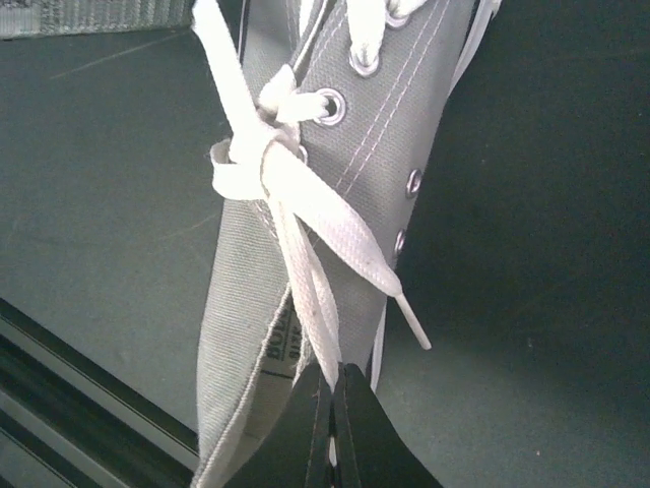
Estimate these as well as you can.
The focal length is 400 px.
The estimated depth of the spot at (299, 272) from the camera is 90 millimetres.
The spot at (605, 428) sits 140 millimetres from the camera.
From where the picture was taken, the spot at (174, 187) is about 177 millimetres away.
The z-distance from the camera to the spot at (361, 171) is 101 millimetres.
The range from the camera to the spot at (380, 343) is 155 millimetres.
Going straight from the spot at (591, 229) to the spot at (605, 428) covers 71 millimetres.
